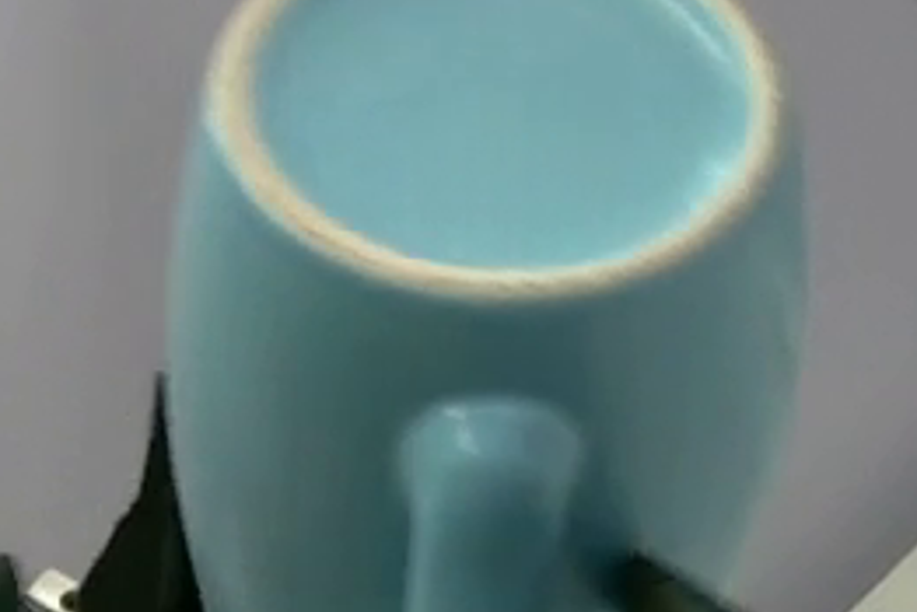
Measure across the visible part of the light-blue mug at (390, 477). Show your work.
True span ≈ 6.6 cm
Edges: (176, 477), (768, 477)
Span in the image = 768 − 176 = 592 px
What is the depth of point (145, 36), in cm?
76.7
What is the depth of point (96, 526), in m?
0.789
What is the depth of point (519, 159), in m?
0.131
